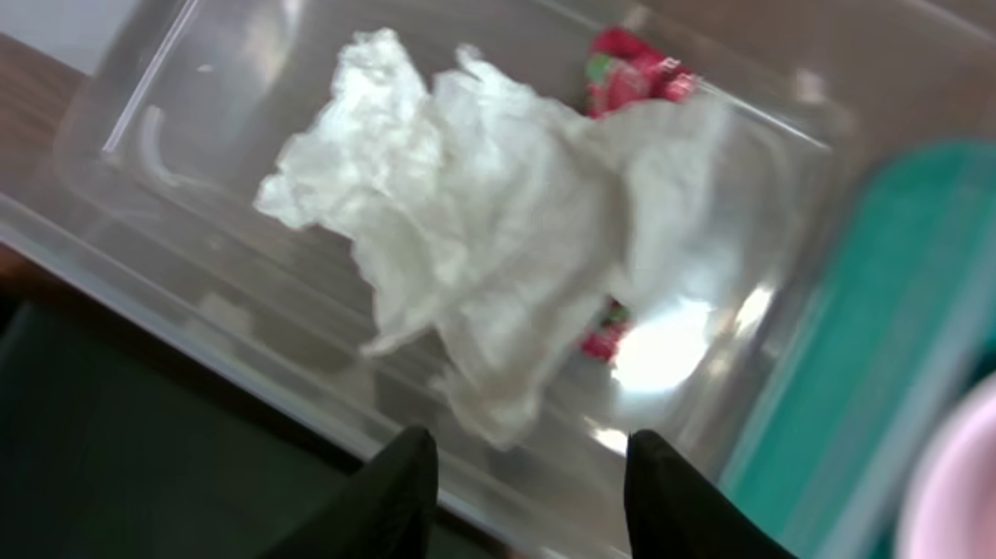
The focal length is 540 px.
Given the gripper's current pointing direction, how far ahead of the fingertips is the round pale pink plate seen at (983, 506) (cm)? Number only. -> 7.9
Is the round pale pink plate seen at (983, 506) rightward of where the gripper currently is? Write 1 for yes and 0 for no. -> 1
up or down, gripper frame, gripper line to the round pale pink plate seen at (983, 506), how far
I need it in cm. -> down by 11.0
